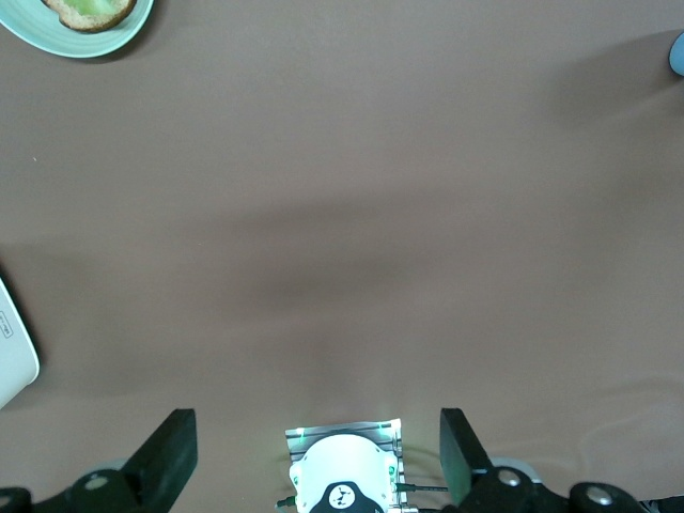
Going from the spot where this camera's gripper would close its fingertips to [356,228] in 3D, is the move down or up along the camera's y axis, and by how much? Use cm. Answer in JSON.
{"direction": "up", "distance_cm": 10.8}

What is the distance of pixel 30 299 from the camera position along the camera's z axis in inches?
23.15

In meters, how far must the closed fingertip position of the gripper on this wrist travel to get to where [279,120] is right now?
0.432

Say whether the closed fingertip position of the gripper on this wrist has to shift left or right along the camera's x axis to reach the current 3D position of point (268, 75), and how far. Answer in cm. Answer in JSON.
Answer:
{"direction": "left", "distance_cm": 8.2}

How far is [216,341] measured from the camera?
627mm

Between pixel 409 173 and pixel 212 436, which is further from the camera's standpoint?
pixel 212 436

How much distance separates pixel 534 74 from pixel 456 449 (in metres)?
0.522

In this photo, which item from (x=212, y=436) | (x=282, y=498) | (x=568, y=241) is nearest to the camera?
(x=568, y=241)

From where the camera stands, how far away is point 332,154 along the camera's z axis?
535 millimetres

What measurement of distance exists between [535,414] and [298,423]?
406 millimetres

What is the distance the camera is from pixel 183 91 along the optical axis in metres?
0.499

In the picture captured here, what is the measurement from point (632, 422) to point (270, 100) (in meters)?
0.799

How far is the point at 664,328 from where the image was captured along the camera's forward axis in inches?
25.82

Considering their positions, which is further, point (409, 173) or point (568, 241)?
point (568, 241)

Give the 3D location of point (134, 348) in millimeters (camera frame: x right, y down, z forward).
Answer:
(-321, 133, 626)

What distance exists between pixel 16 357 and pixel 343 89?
574 mm

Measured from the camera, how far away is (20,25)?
45.2 cm

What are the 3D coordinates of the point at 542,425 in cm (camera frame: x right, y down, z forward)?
(34.4, 28.8, 71.8)

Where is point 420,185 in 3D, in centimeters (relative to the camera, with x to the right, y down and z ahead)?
(10.1, -10.1, 55.4)

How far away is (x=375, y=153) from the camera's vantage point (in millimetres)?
537

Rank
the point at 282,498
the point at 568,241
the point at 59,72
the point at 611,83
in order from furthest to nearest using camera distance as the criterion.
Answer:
1. the point at 282,498
2. the point at 568,241
3. the point at 611,83
4. the point at 59,72

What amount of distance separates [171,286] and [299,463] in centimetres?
37.1

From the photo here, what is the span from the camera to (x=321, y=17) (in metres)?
0.478

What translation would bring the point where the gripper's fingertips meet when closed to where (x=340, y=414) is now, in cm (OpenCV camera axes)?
(0.2, 19.2, 52.4)

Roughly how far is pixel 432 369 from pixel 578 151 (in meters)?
0.381

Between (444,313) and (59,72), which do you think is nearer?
(59,72)

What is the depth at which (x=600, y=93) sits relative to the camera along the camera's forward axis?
20.53 inches
